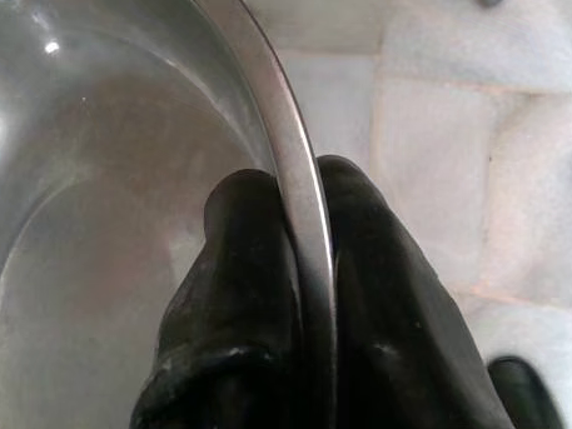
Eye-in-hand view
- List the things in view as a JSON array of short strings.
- ["metal dish", "black gripper fingers", "tiled floor"]
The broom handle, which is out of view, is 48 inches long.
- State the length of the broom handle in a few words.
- 48 inches
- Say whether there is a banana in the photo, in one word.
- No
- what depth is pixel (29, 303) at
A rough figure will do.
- About 16 cm
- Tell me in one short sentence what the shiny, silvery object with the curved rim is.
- It is a metal dish, such as a plate or bowl.
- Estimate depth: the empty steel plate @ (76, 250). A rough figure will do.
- About 15 cm
